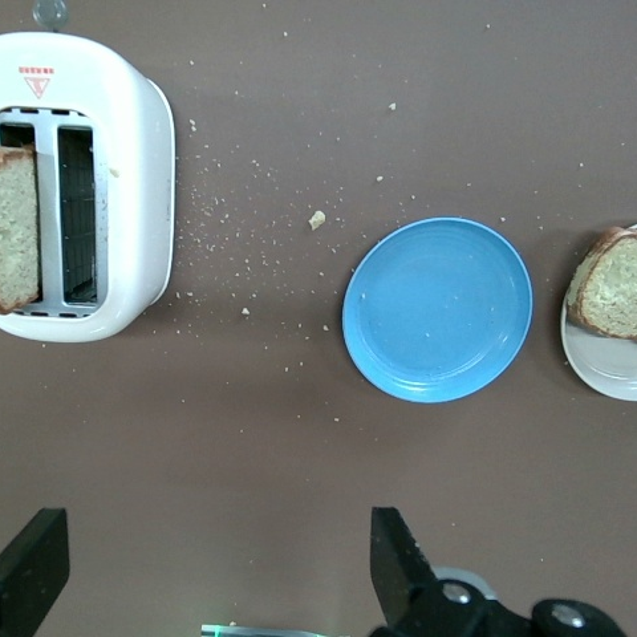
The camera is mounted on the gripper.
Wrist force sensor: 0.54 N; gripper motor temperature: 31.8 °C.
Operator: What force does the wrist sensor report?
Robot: 0.54 N
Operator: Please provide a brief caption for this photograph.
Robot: Crumb-strewn surface seen from above
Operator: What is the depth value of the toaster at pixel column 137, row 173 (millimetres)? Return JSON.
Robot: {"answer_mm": 374}
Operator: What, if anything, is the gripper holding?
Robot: Nothing
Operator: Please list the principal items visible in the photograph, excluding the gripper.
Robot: Toaster, bread, blue plate, white plate, crumbs
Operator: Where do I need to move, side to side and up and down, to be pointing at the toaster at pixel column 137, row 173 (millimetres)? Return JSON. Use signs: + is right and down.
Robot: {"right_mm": -75, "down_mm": -153}
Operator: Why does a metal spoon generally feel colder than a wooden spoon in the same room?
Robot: Metal conducts heat away from the hand more quickly than wood does.
